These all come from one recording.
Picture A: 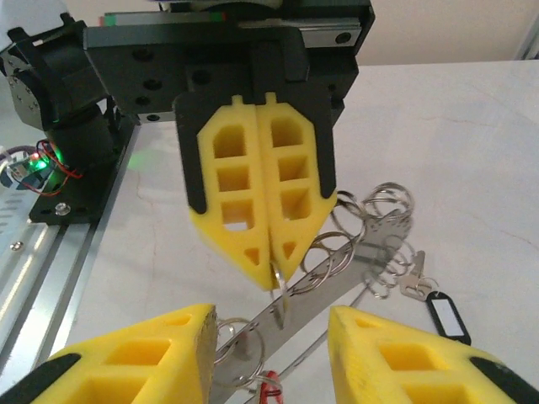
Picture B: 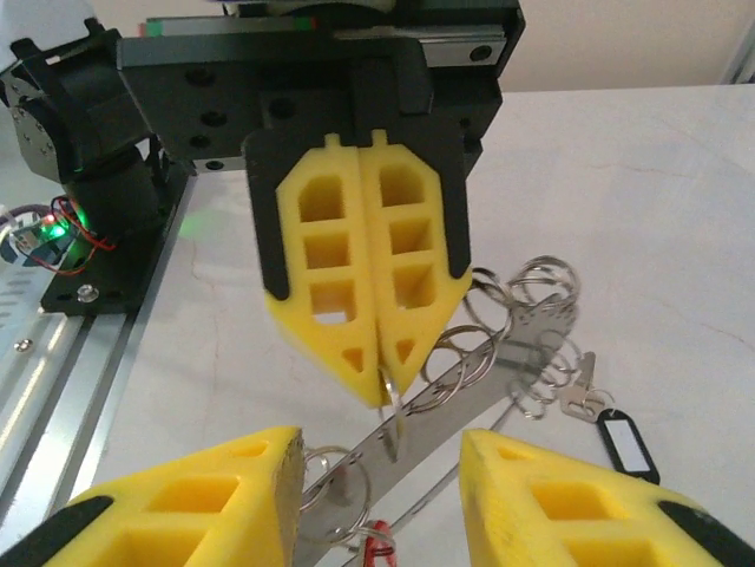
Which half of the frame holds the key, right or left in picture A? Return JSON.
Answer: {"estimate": "right"}
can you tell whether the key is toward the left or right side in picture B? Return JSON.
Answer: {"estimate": "right"}
